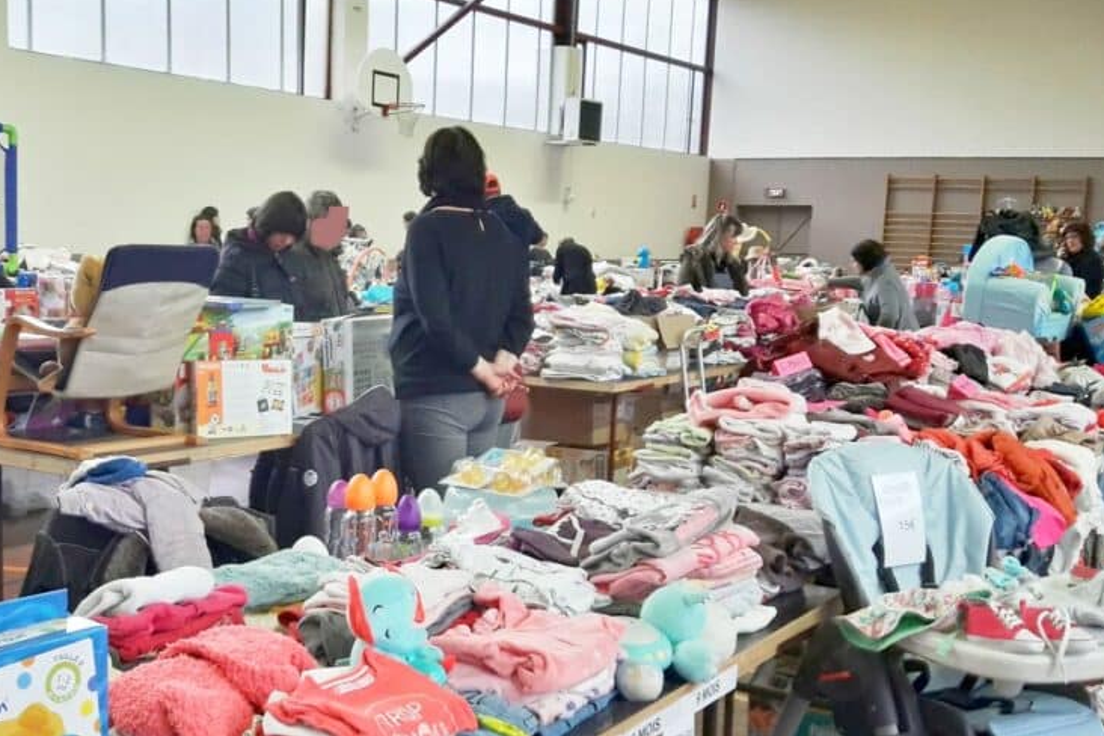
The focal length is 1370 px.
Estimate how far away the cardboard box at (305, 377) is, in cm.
443.4
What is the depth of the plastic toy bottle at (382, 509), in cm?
246.7
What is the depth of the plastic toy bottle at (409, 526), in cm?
249.9
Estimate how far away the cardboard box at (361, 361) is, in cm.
458.2
